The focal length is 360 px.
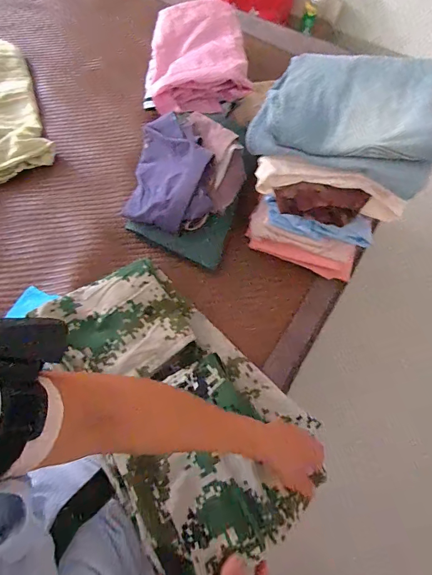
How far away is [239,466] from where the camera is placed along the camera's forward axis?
0.485 meters

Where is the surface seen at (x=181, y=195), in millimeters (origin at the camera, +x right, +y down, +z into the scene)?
(-59, -160, 594)

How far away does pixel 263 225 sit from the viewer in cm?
62.0

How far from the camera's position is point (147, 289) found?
1.866 feet

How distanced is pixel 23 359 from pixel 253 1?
1.933 m

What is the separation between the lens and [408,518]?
1094 millimetres

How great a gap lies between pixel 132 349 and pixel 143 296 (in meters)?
0.080

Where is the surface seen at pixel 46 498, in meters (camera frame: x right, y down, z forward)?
(-0.184, 0.223, 0.419)

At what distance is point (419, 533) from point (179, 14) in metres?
1.406

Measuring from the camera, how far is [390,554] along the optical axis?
1.063 m

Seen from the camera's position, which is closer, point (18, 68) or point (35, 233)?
point (35, 233)

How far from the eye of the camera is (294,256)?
2.048ft

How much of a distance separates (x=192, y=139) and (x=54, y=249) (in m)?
0.334

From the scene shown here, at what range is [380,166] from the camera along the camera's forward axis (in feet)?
1.518

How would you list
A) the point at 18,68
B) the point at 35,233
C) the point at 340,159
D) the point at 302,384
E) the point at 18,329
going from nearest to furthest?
the point at 18,329 → the point at 340,159 → the point at 35,233 → the point at 18,68 → the point at 302,384

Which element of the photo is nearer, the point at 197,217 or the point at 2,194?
the point at 197,217

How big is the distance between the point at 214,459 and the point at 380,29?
6.825 feet

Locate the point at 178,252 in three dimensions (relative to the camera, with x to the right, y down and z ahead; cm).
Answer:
(-6.8, -6.8, 64.2)

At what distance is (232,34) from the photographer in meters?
0.734

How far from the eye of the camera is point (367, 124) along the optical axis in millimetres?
462

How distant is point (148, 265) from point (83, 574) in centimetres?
36.7

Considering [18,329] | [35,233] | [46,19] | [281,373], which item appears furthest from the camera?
[46,19]
